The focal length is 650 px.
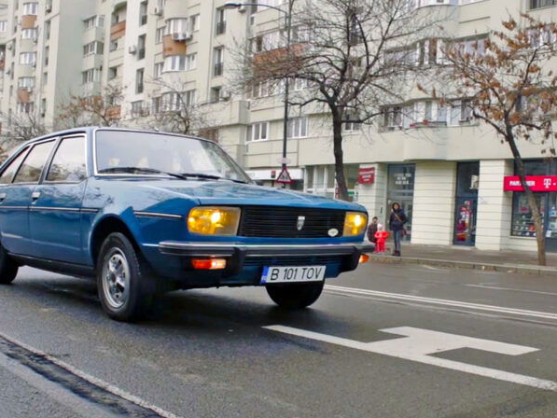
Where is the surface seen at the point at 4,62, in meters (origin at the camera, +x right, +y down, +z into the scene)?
(-30.93, -16.57, 73.89)

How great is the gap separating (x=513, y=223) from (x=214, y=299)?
2125cm

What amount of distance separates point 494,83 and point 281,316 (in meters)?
13.6

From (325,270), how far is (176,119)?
28.1m

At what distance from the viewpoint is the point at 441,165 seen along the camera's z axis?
92.4 feet

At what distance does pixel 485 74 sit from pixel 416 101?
382 inches

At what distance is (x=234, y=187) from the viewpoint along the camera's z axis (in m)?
5.85

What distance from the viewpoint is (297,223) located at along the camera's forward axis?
5.42 m

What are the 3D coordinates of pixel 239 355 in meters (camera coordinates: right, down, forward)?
(-0.28, 1.03, 4.60)

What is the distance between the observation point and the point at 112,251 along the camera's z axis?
5.58 metres

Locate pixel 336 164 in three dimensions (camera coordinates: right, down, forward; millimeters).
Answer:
(1947, -1491, 21972)

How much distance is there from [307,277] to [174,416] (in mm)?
2362

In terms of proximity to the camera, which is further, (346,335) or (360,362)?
(346,335)

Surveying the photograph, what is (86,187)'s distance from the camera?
5.94 meters

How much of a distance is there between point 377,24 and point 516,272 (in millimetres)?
9022

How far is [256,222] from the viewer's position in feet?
17.0

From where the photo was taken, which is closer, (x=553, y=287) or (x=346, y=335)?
(x=346, y=335)

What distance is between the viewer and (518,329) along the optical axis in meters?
6.03

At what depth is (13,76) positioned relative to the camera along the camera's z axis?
228ft

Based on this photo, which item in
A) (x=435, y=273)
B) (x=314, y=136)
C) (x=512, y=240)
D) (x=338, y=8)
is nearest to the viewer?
(x=435, y=273)

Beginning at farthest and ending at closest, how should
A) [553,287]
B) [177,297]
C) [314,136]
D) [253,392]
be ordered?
1. [314,136]
2. [553,287]
3. [177,297]
4. [253,392]

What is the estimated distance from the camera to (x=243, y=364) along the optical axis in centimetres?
437

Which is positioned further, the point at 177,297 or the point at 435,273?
the point at 435,273
